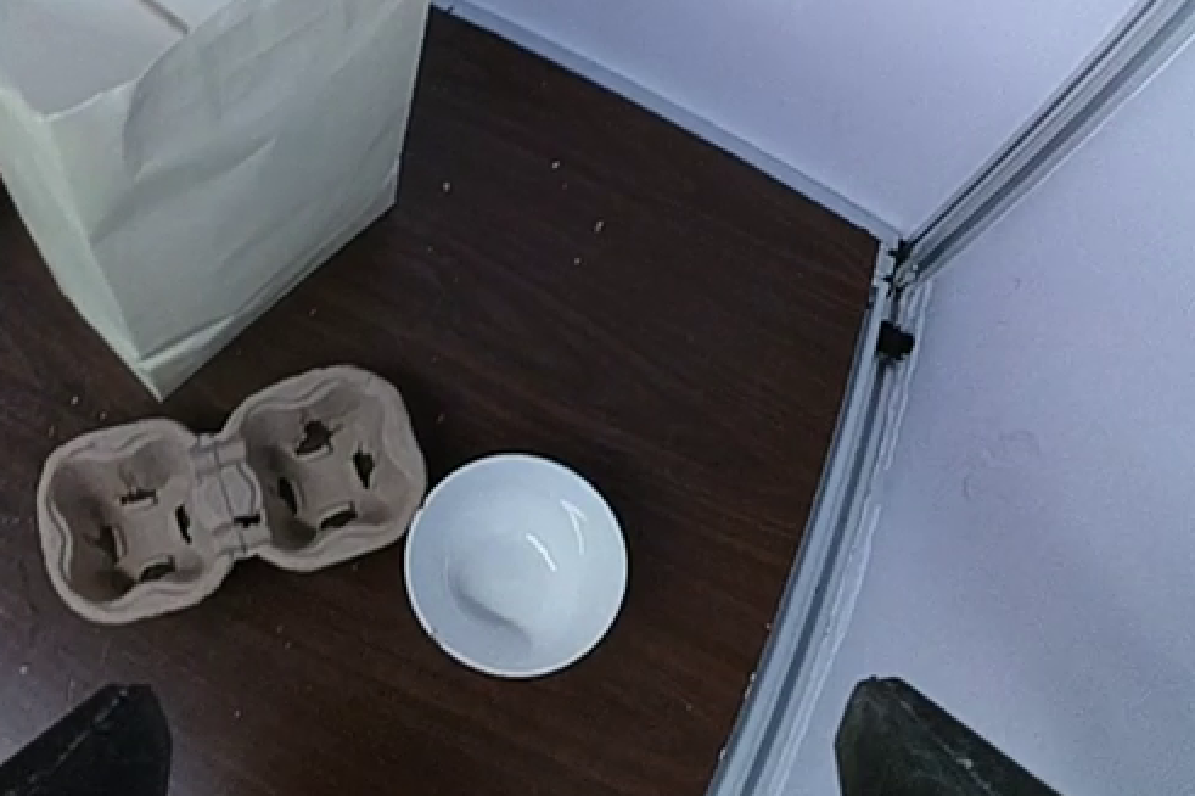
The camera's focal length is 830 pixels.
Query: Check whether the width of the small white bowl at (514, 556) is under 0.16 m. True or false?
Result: true
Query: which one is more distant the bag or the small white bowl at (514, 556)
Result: Of the bag and the small white bowl at (514, 556), the one farther from the camera is the small white bowl.
